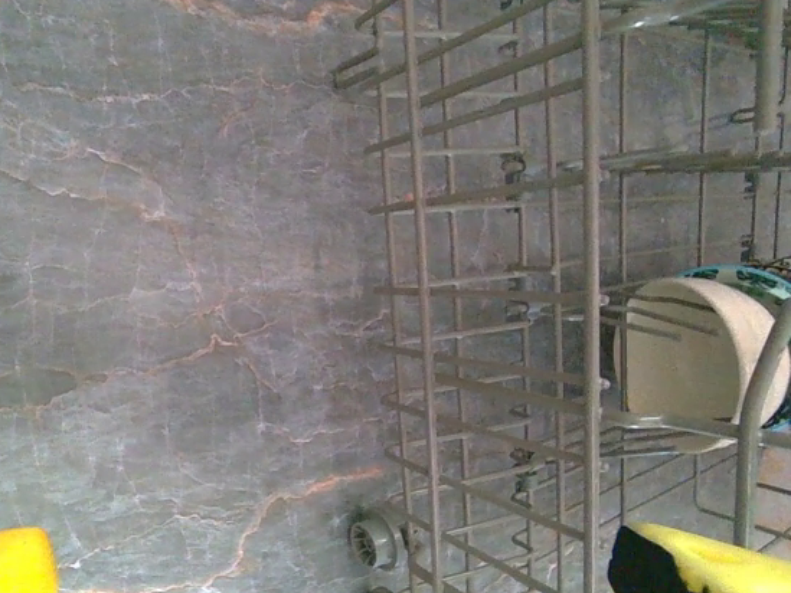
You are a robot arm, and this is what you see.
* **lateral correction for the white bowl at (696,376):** right
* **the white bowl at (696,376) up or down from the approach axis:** down
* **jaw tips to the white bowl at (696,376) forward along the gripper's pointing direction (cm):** 26
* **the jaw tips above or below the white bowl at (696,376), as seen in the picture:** below
